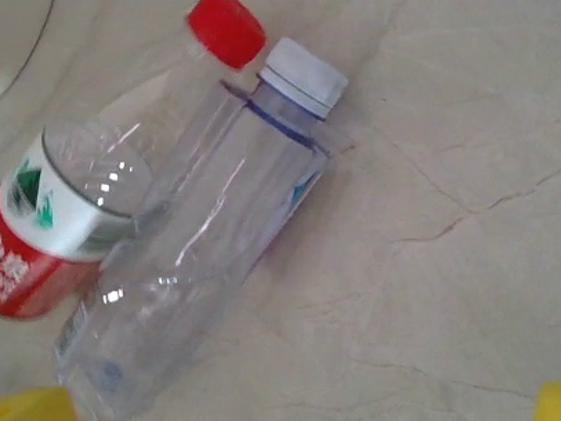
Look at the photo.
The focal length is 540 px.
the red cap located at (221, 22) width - 31 mm
